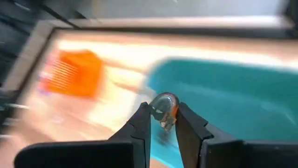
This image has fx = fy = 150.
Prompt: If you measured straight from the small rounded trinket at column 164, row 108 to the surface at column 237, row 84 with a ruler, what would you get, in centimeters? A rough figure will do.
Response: 15 centimeters.

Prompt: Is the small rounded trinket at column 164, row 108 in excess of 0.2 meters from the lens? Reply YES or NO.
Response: NO.

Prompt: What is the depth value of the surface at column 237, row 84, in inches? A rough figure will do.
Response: 8 inches.

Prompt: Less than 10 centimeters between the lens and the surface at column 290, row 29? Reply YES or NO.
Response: NO.

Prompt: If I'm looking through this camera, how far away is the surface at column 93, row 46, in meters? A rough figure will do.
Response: 0.46 meters.

